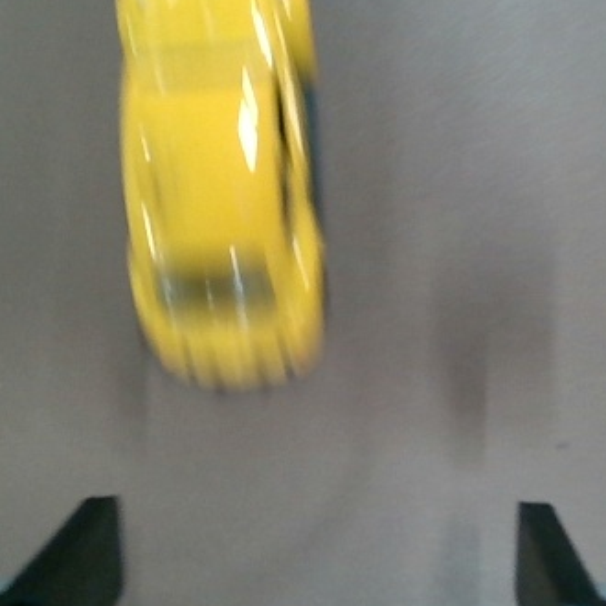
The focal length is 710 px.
pointing at the yellow beetle car at pixel x=213, y=6: required horizontal and vertical move
[inches]
1 in left; 5 in up

what is distance of the yellow beetle car at pixel x=213, y=6 to the camera
[inches]
6 in

